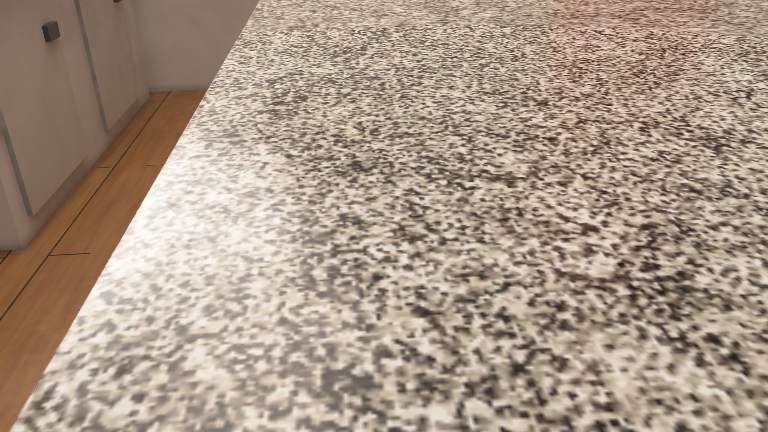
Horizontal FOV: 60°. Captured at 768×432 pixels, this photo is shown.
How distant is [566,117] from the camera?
26.72 inches

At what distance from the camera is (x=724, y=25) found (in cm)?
105.1

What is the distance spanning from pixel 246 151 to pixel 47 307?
1612 mm

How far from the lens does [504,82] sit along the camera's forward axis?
2.612ft

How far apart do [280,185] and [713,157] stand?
37.5cm

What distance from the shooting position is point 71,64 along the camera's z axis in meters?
2.725

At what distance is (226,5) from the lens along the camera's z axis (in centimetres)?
369.5

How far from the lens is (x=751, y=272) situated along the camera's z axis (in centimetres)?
41.3

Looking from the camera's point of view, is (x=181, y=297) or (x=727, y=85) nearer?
(x=181, y=297)

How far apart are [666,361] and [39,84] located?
253.2 cm

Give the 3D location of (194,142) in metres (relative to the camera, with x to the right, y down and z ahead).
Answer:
(-0.183, -0.071, 0.639)

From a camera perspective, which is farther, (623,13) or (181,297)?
(623,13)

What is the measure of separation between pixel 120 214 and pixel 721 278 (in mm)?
2380

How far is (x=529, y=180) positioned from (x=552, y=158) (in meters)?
0.054

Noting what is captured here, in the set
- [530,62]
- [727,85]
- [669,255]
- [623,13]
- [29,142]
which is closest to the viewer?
[669,255]

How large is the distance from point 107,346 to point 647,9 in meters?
1.122

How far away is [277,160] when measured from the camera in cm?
59.4

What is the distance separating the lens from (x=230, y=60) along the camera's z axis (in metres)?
0.923

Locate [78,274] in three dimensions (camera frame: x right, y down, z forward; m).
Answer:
(-0.969, 0.186, 2.097)

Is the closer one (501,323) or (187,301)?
(501,323)

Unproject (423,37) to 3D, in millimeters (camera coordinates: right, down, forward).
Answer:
(61, -276, 1024)

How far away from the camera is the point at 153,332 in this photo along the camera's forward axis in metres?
0.372

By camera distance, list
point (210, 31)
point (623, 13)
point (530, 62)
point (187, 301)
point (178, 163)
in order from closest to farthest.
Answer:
point (187, 301)
point (178, 163)
point (530, 62)
point (623, 13)
point (210, 31)
